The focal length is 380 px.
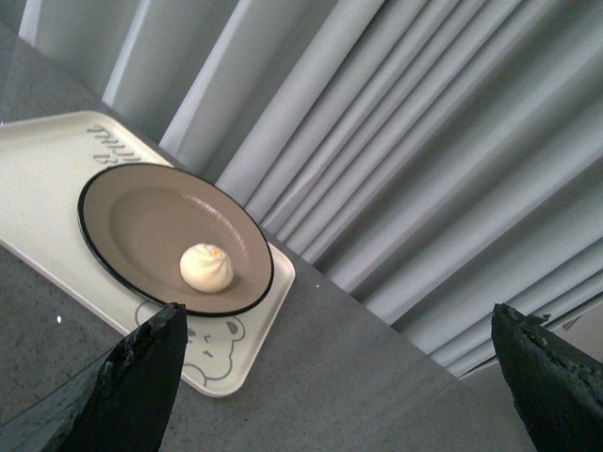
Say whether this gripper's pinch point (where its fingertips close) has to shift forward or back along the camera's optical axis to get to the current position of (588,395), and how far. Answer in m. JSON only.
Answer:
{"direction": "back", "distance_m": 0.031}

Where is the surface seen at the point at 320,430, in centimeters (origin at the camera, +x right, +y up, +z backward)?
(2.0, -21.6, -40.2)

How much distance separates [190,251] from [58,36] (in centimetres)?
46.6

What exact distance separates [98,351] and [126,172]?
7.91 inches

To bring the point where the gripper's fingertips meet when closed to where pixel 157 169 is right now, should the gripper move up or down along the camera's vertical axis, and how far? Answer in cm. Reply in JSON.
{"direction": "up", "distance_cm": 9.8}

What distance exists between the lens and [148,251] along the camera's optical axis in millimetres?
397

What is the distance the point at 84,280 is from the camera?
13.68 inches

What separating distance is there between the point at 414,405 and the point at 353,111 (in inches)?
16.56

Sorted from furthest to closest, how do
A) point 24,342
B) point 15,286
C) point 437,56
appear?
1. point 437,56
2. point 15,286
3. point 24,342

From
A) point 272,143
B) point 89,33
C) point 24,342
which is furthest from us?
point 89,33

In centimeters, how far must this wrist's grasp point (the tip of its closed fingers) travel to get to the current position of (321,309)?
47.2

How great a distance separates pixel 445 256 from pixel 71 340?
497mm

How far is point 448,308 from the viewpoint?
2.111 ft

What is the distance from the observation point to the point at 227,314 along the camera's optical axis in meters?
0.37

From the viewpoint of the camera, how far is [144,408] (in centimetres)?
7.9

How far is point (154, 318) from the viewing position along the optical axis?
8.9 cm

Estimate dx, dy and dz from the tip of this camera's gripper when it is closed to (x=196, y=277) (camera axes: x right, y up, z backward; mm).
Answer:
(-115, -25, -280)

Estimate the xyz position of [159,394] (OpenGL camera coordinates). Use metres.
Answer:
(-0.032, -0.037, -0.084)

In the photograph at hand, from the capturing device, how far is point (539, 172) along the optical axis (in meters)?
0.50

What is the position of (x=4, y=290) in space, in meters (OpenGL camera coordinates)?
(-0.243, -0.049, -0.303)

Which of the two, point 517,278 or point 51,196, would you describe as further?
point 517,278

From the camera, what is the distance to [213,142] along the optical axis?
60.2cm

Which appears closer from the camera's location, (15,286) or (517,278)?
(15,286)

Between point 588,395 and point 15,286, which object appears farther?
point 15,286

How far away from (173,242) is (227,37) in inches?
10.99

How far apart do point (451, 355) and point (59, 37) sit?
83.6 cm

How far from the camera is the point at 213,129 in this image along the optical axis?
58.3cm
